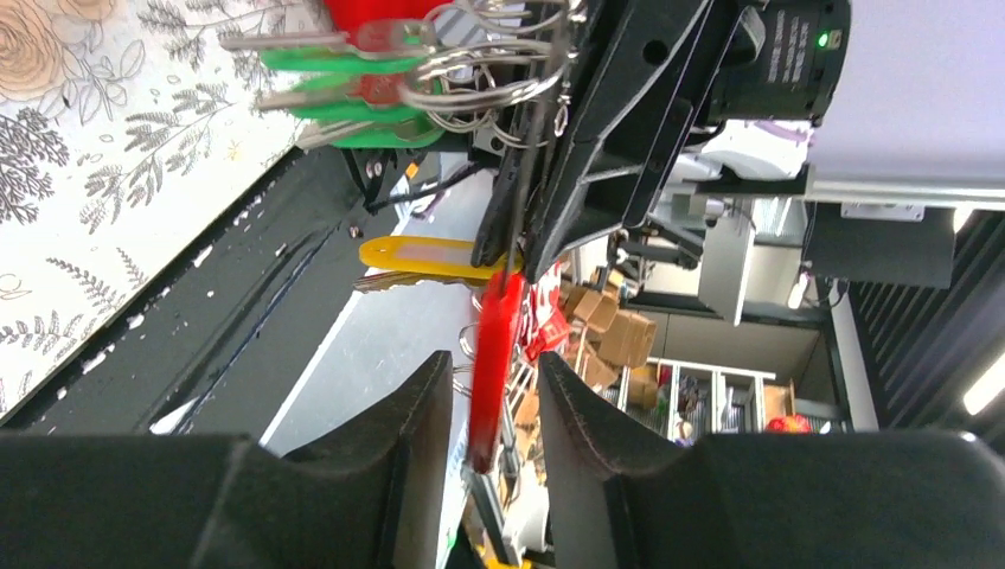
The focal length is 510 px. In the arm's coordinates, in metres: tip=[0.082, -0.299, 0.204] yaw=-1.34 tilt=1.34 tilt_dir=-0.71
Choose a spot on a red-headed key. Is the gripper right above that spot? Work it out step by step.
Red-headed key: pixel (500, 302)
Spot straight below the gripper: (36, 300)
Error right in the image ≈ -0.018 m, after correcting for the viewing angle (in raw pixels, the point is right of the landing spot)
Error up in the image ≈ 0.021 m
Image right, in the arm's axes = (cos(yaw), sin(yaw)) = (cos(-1.34), sin(-1.34)) = (0.229, -0.973)
Image up, in the arm's axes = (-sin(yaw), cos(yaw)) = (0.973, 0.229)
Move = error right × image right + error up × image up = -0.018 × (0.229, -0.973) + 0.021 × (0.973, 0.229) = (0.016, 0.022) m
Goal = tip + move = (0.082, -0.299) + (0.016, 0.022) = (0.098, -0.277) m
Length of the move = √(0.016² + 0.022²) = 0.027 m
Lined up (within 0.02 m)? 0.027 ≥ 0.02, so no
